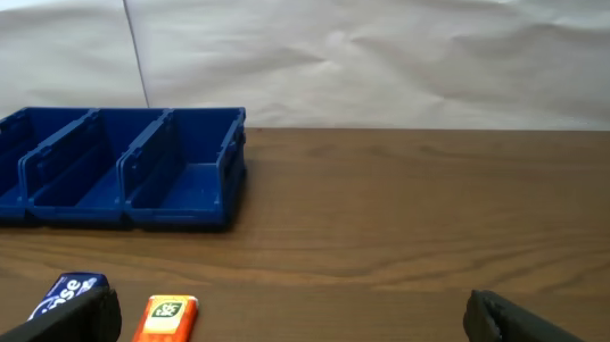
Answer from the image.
Along where the gripper points, the separation between its tips and the blue tray at (95, 167) is thirteen inches.
In the photo, the blue tray at (95, 167) is found to the left of the gripper.
